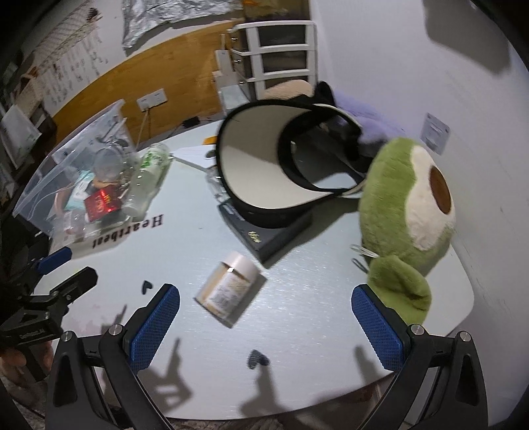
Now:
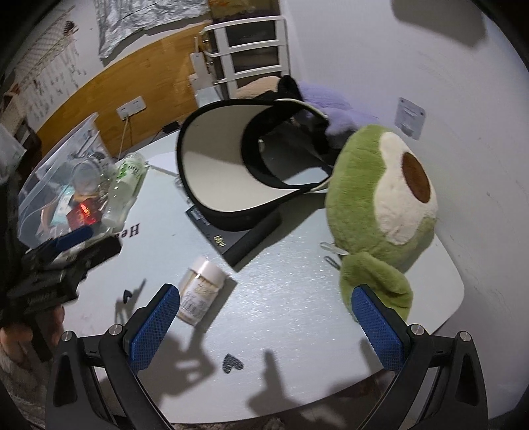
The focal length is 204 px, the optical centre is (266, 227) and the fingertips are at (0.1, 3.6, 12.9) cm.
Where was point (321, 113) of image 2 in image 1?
[356, 122]
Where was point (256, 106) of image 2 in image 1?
[296, 109]
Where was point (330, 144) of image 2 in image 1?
[360, 152]
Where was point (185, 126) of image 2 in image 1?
[225, 121]
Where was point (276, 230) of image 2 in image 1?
[306, 230]
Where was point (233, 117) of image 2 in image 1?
[272, 117]
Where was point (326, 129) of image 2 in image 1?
[358, 138]
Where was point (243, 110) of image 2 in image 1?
[282, 111]
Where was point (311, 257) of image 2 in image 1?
[340, 258]
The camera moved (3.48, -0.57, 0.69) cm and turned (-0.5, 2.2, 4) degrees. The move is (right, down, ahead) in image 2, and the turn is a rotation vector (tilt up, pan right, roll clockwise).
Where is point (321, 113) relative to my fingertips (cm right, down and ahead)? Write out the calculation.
In image 1: (356, 122)
Lens distortion: too large to triangulate
Depth: about 25.5 cm
Right of the camera: about 7.9 cm
Down from the camera: about -16.4 cm
Offset = (right, down, depth) - fingertips = (7.9, -16.4, 25.5) - (0.1, 3.6, 12.9) = (7.8, -20.0, 12.6) cm
Between the fingers? no
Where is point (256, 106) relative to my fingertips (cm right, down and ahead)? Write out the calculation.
In image 1: (296, 109)
Lens distortion: too large to triangulate
Depth: about 25.1 cm
Right of the camera: about -1.4 cm
Down from the camera: about -17.0 cm
Offset = (right, down, depth) - fingertips = (-1.4, -17.0, 25.1) - (0.1, 3.6, 12.9) = (-1.5, -20.6, 12.2) cm
Between the fingers? no
